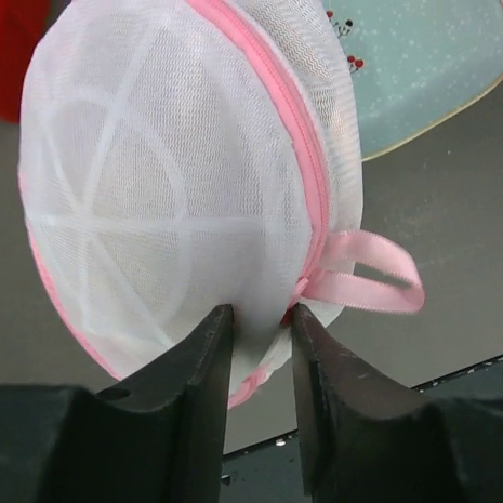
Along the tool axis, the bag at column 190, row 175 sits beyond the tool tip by 0.018 m.
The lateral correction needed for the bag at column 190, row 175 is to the left.
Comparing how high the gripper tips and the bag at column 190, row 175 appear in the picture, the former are lower.
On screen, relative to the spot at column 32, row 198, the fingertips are lower.
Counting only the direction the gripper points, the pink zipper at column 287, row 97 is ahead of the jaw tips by 0.024 m.
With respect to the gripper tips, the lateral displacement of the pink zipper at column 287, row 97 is 0.007 m to the right.
